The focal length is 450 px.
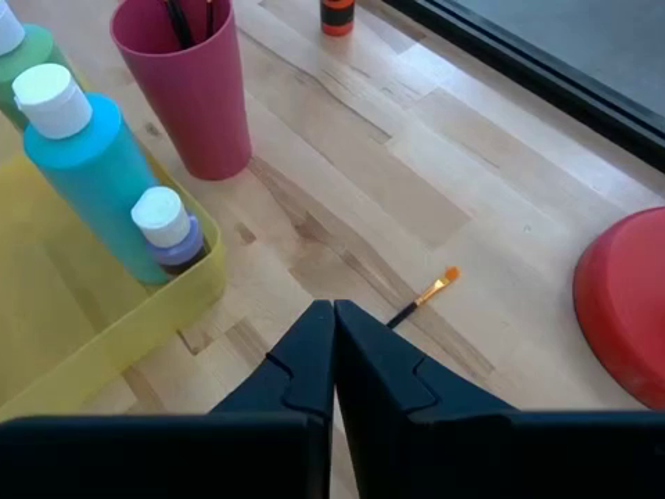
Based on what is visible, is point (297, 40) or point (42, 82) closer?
point (42, 82)

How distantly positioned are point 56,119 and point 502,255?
0.287 metres

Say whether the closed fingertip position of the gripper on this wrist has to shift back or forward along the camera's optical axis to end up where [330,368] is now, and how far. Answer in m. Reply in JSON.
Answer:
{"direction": "back", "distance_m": 0.036}

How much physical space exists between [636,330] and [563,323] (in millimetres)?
40

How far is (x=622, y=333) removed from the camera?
27.8 centimetres

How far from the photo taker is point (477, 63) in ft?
1.396

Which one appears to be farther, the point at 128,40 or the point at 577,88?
the point at 577,88

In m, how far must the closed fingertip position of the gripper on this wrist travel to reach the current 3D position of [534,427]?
0.074

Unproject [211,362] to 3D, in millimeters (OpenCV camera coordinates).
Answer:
(-80, 74, 293)

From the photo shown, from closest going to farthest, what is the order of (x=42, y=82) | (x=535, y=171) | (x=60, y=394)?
1. (x=42, y=82)
2. (x=60, y=394)
3. (x=535, y=171)

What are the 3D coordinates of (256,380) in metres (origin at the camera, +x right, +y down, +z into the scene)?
(-0.011, 0.020, 0.067)

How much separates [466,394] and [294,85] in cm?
39.3

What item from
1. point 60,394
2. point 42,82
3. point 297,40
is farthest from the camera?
point 297,40

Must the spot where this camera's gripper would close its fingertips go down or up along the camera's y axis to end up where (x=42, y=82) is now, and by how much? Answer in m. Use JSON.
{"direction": "up", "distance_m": 0.091}

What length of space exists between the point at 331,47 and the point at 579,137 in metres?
0.235

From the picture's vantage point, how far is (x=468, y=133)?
0.385 m

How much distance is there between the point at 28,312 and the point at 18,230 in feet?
0.250

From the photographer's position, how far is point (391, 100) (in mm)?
404

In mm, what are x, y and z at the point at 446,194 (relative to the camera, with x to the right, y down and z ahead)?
(87, -42, 356)

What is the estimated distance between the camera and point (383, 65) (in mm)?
426

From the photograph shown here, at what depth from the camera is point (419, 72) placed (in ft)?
1.378

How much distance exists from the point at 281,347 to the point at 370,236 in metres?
0.263

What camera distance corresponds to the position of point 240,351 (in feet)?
0.974

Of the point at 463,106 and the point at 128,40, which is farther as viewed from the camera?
the point at 463,106

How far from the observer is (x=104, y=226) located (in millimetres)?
246

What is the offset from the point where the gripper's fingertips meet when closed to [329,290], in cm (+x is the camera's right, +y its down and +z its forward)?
(-0.5, 1.1, 20.8)

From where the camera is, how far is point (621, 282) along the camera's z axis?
29.2cm
